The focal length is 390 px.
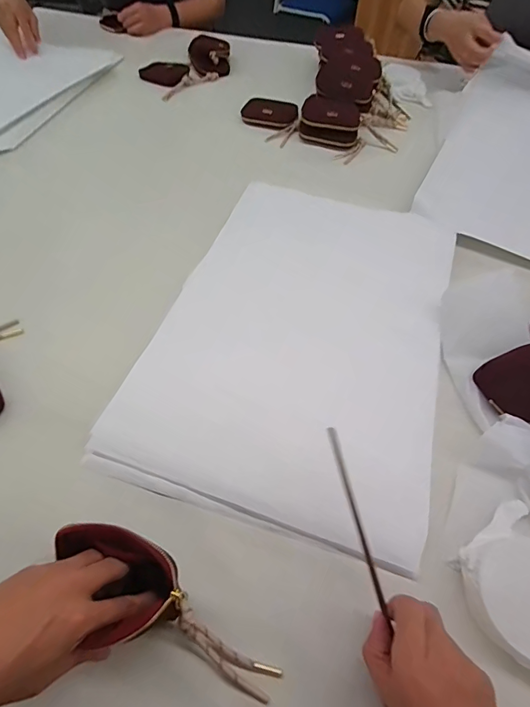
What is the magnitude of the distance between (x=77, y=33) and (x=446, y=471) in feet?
4.616

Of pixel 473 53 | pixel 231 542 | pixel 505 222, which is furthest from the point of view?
pixel 473 53

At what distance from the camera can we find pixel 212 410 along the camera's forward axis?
511mm

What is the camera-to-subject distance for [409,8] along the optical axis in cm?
99.3

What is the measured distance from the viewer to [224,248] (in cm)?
62.7

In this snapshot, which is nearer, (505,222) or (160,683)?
(160,683)

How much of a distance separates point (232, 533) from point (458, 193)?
2.059 feet

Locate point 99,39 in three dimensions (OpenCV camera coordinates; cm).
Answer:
(-46.8, -88.7, 110.4)

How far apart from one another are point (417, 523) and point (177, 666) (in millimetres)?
262

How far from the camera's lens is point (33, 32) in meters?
0.945

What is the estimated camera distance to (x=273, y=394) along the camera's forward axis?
20.85 inches

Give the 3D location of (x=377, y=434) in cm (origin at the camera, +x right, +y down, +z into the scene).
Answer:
(13.7, 9.8, 47.5)

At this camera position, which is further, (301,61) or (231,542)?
(301,61)

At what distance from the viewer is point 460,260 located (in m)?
0.567

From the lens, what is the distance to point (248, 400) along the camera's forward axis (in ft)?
1.722

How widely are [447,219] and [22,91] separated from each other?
130.5 cm

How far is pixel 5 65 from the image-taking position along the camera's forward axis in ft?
3.670

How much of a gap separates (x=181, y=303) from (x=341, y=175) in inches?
17.23

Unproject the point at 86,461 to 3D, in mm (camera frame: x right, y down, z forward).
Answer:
(-196, 119, 429)

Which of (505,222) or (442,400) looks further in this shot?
(505,222)

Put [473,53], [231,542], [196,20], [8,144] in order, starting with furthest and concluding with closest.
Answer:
[196,20] → [473,53] → [8,144] → [231,542]

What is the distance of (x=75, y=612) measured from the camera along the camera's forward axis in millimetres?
279

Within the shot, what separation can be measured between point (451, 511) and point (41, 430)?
4.408ft
